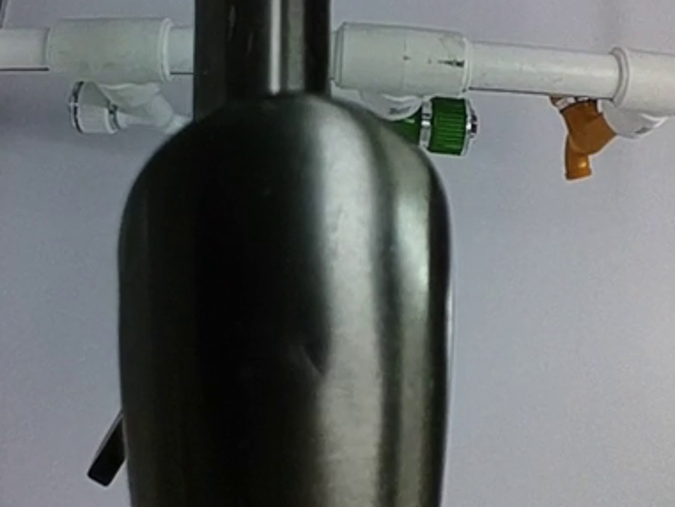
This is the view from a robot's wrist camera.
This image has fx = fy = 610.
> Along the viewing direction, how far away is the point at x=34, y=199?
Around 640 mm.
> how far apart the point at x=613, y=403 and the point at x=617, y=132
Around 441 mm.
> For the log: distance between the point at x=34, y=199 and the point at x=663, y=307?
Around 755 mm.
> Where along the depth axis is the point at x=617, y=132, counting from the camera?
Around 334 mm.
